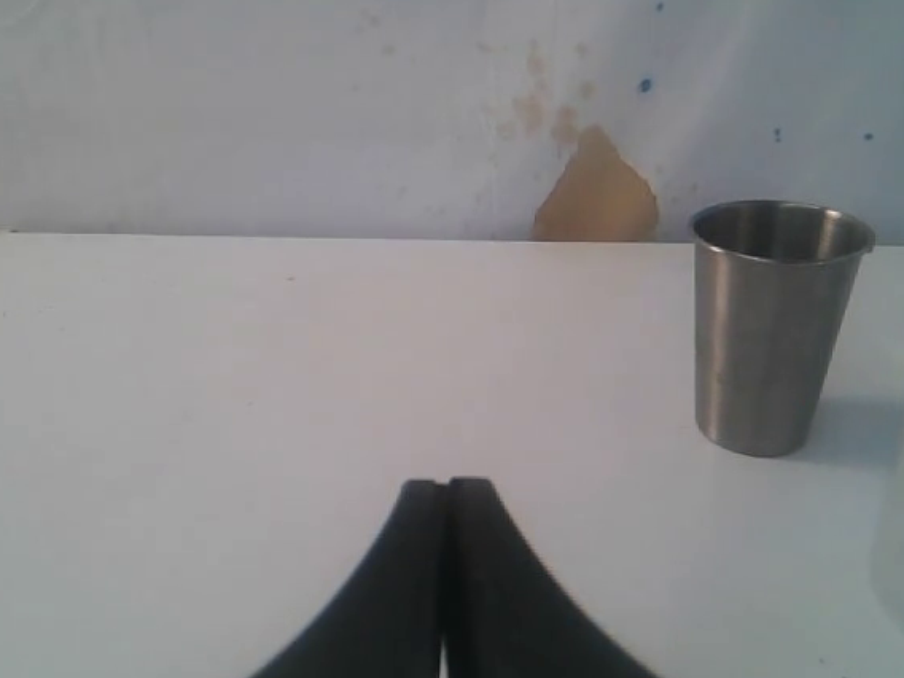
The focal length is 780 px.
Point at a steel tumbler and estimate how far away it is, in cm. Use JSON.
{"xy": [774, 325], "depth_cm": 39.2}
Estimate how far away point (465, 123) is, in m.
0.691
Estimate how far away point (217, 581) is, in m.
0.364
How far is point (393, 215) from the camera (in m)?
0.742
